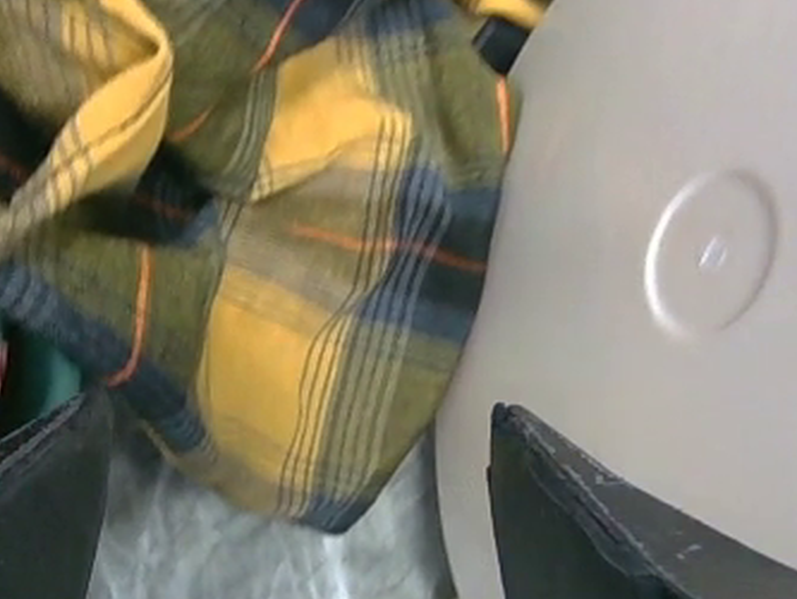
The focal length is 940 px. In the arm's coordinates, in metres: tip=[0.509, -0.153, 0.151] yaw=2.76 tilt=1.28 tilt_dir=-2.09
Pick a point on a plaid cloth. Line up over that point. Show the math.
Plaid cloth: pixel (94, 17)
Where the gripper would land: (111, 527)
Offset right in the picture ≈ -0.039 m
Offset up in the picture ≈ 0.067 m
Picture right, in the arm's axes = (cos(yaw), sin(yaw)) = (cos(2.76), sin(2.76)) = (-0.928, 0.372)
Picture up, in the arm's axes = (-sin(yaw), cos(yaw)) = (-0.372, -0.928)
Move = offset right × picture right + offset up × picture up = -0.039 × (-0.928, 0.372) + 0.067 × (-0.372, -0.928) = (0.011, -0.077) m
New position = tip + move = (0.509, -0.153) + (0.011, -0.077) = (0.520, -0.230) m
Length of the move = √(0.011² + (-0.077)²) = 0.078 m
Lined up to begin with (within 0.02 m)? 0.078 ≥ 0.02, so no
